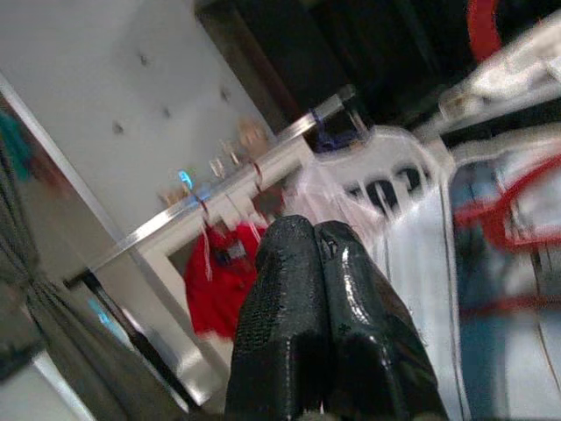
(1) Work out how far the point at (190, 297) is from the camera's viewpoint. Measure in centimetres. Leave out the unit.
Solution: 87.2
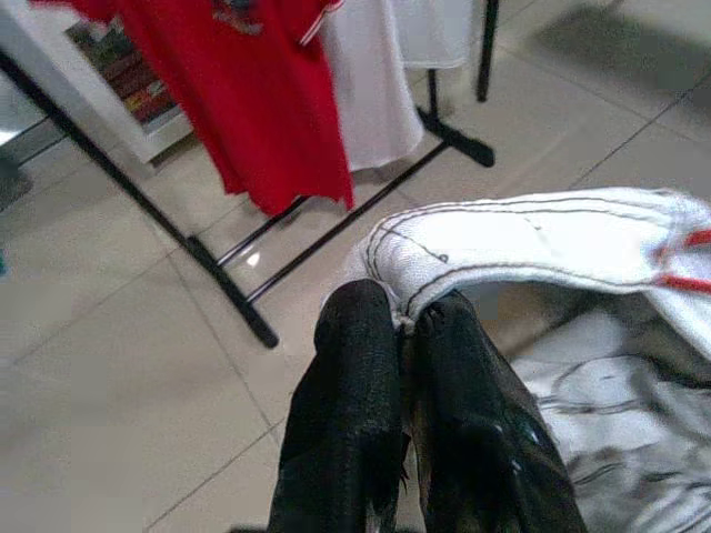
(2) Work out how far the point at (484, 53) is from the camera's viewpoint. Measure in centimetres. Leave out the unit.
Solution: 101.1
